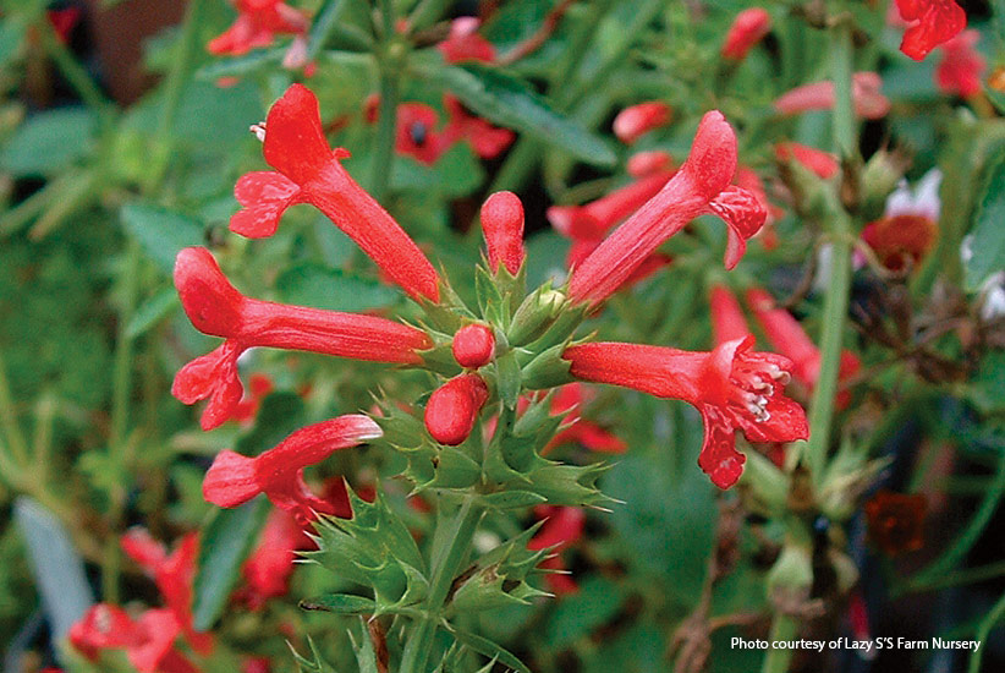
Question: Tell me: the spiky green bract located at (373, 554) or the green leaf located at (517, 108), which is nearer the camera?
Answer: the spiky green bract

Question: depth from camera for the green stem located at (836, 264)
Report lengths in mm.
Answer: approximately 217 mm

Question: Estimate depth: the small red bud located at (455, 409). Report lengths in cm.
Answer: approximately 15 cm

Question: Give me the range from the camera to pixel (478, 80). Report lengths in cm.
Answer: approximately 23 cm

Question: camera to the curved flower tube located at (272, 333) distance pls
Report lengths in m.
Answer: approximately 0.17 m

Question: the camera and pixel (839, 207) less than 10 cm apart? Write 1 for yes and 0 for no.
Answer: 0

